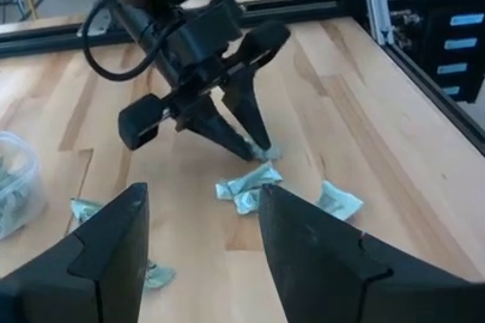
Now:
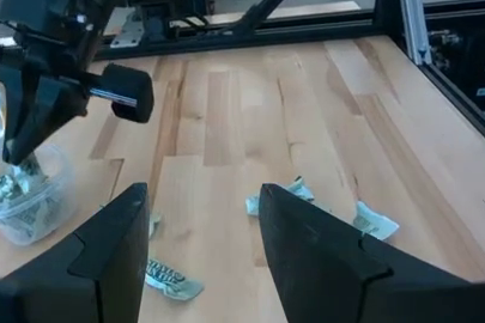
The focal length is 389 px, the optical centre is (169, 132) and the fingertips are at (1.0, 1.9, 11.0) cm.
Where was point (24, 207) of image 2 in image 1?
out of view
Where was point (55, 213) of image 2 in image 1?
[24, 207]
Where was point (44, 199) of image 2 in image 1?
[11, 193]
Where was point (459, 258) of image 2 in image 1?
[420, 232]
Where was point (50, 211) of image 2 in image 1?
[19, 205]
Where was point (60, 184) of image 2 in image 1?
[27, 178]
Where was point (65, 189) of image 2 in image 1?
[33, 182]
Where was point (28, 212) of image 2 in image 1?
out of view
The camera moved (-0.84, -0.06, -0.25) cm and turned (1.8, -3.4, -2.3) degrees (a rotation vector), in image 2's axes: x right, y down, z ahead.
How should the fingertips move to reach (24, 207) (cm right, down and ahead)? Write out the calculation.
Match in image 1: out of view, so can't triangulate
Depth by eye ≈ 31.1 cm
Right of the camera = (x - centre x) * depth / focal length = (24 - 169) * 31.1 / 389 = -11.6 cm
Down from the camera = (y - centre y) * depth / focal length = (207 - 132) * 31.1 / 389 = 6.0 cm
From the fingertips = (right, down, depth) - fingertips = (-11.6, 6.0, 31.1) - (1.0, 1.9, 11.0) = (-12.6, 4.1, 20.1) cm
Between the fingers? no
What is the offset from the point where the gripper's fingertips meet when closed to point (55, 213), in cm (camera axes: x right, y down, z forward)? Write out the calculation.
Match in image 1: (24, 207)
Lens distortion: small
Corrected for the turn = (24, 207) rotated by (-1.8, 3.4, 2.3) degrees = (46, 213)
Parallax in x = 46 - 55 = -9 px, too small to triangulate
Depth by eye ≈ 34.4 cm
Right of the camera = (x - centre x) * depth / focal length = (55 - 169) * 34.4 / 389 = -10.1 cm
Down from the camera = (y - centre y) * depth / focal length = (213 - 132) * 34.4 / 389 = 7.2 cm
From the fingertips = (right, down, depth) - fingertips = (-10.1, 7.2, 34.4) - (1.0, 1.9, 11.0) = (-11.1, 5.3, 23.4) cm
Between the fingers? no
